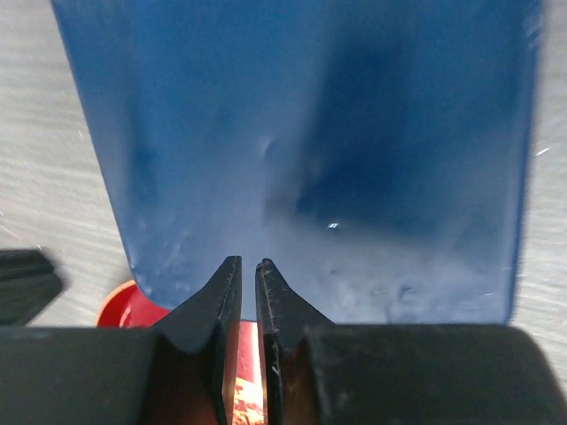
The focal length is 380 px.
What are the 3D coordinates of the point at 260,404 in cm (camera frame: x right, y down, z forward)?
(-2.0, 16.3, 32.2)

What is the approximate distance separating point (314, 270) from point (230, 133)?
7.0 cm

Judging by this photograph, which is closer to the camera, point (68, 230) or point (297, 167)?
point (297, 167)

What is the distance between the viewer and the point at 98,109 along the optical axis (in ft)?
0.578

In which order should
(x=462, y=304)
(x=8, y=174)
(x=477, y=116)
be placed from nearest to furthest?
(x=477, y=116)
(x=462, y=304)
(x=8, y=174)

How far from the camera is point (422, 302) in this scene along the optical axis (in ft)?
0.542

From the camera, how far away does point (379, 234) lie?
157 millimetres

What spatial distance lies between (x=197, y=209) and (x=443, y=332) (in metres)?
0.156

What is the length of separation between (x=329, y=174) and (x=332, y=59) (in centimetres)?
4.3

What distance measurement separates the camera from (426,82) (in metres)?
0.138

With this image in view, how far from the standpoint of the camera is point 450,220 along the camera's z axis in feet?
0.482

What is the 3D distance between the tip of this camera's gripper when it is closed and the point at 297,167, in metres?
0.044

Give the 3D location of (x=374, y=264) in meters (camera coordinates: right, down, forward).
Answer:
(0.038, 0.022, 0.163)

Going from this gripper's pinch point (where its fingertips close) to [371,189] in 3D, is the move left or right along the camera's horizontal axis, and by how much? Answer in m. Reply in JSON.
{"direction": "right", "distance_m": 0.049}

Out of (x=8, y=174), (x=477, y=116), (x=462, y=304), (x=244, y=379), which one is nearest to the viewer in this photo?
(x=477, y=116)

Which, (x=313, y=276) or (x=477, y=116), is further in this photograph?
(x=313, y=276)

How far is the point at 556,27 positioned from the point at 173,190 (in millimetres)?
174

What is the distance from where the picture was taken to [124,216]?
0.197 metres

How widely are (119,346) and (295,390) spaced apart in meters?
0.026

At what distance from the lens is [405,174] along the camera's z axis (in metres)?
0.147

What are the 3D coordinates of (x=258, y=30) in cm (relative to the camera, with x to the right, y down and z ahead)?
(-1.0, -6.8, 14.3)

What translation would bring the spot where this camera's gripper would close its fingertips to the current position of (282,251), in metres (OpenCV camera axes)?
(0.014, -0.002, 0.025)

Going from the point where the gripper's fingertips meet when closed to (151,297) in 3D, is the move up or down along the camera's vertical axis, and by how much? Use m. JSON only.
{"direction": "down", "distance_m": 0.029}

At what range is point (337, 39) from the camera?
13.8 cm

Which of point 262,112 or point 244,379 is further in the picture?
point 244,379

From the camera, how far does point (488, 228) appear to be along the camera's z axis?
0.146 m
